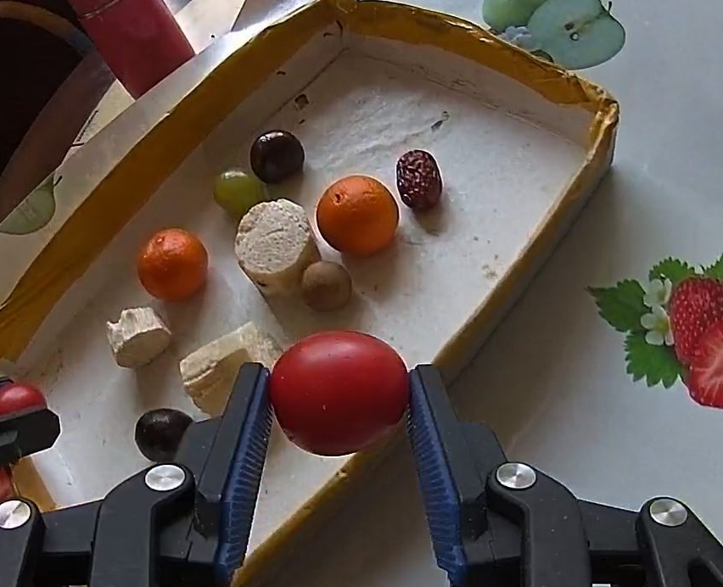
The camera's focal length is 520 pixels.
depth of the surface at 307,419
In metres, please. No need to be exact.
Approx. 0.11 m.

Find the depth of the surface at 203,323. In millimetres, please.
Approx. 241 mm.

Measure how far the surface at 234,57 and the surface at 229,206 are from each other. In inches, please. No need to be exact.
Approx. 3 in.

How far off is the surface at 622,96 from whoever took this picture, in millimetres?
Approx. 229 mm.

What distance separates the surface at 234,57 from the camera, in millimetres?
Approx. 257 mm.

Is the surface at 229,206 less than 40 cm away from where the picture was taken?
Yes.

